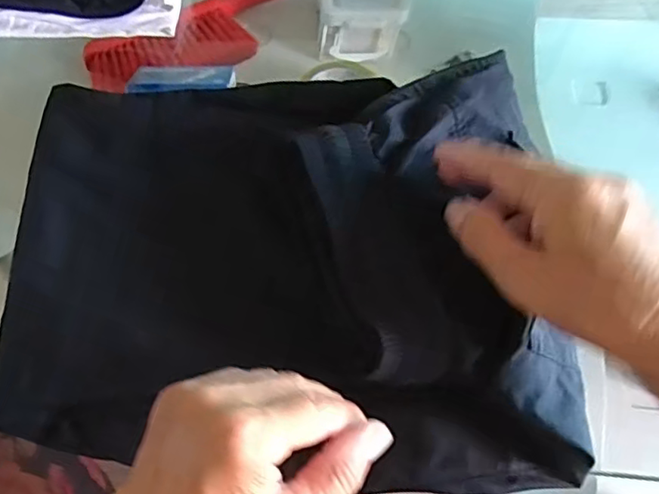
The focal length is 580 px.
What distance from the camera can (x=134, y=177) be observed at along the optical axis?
1.314ft

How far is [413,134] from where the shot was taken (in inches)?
15.03

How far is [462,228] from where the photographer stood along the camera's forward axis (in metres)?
0.327

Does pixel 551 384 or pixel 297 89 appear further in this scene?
pixel 297 89

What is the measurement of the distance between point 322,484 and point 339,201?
0.552 feet

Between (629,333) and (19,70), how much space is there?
673 mm

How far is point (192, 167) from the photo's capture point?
1.356 feet

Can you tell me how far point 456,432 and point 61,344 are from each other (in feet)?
0.812

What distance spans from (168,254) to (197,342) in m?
0.065

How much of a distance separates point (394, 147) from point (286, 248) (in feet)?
0.327

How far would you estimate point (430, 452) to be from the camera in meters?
0.353

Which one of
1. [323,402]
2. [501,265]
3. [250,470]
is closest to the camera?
[250,470]

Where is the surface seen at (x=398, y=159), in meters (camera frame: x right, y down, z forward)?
(0.039, -0.053, 0.378)

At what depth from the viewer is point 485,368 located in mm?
330

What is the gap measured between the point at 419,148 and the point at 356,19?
0.352 metres

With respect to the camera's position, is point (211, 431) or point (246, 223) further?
point (246, 223)

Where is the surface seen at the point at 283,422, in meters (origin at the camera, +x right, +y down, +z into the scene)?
(-0.019, 0.072, 0.235)

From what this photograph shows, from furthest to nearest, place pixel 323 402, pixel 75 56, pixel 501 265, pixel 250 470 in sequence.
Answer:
pixel 75 56, pixel 501 265, pixel 323 402, pixel 250 470

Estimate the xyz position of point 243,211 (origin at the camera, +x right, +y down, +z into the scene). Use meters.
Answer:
(-0.063, -0.025, 0.417)

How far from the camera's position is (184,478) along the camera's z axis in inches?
8.90

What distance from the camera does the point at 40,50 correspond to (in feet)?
2.113

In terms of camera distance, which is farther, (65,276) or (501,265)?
(65,276)

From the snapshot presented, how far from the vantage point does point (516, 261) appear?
301 millimetres
